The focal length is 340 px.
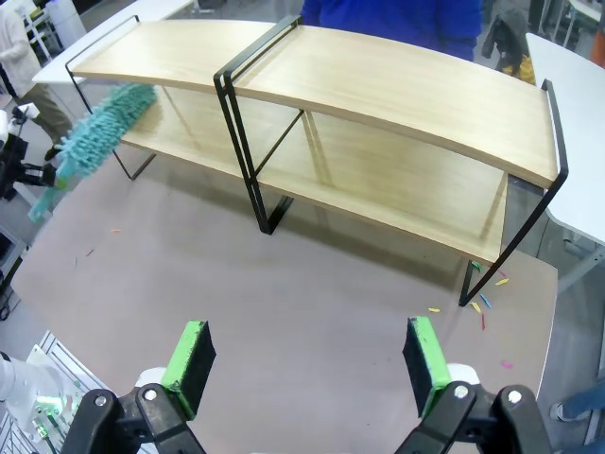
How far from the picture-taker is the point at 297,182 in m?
0.543

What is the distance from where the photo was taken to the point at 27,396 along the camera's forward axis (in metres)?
0.538

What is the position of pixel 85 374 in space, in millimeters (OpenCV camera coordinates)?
(-548, 353, 689)

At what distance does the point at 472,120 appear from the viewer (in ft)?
1.117

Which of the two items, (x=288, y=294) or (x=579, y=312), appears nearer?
(x=288, y=294)

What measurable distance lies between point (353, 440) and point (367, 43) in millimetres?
602

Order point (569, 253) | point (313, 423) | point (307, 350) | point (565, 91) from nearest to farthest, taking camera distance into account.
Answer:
point (313, 423) → point (307, 350) → point (565, 91) → point (569, 253)

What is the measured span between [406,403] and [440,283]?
0.753 ft

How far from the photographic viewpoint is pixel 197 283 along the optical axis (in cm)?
63.9

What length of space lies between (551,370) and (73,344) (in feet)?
5.201

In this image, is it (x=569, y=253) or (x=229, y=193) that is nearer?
(x=229, y=193)

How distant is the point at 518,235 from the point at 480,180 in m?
0.171

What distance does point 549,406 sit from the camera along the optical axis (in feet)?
3.178

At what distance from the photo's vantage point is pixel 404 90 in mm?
372

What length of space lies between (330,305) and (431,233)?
0.225m

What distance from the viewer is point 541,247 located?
1.288m

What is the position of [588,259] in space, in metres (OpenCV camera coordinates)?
(0.868, 0.079, 0.782)

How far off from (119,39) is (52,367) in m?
0.809

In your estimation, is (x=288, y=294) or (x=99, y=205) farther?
(x=99, y=205)

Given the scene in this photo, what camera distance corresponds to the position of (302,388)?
525mm

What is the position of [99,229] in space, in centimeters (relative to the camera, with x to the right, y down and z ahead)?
(-49.2, -1.1, 72.9)

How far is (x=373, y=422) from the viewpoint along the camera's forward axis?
0.485 m

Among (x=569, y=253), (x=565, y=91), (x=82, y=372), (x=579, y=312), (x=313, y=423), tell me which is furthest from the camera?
(x=569, y=253)
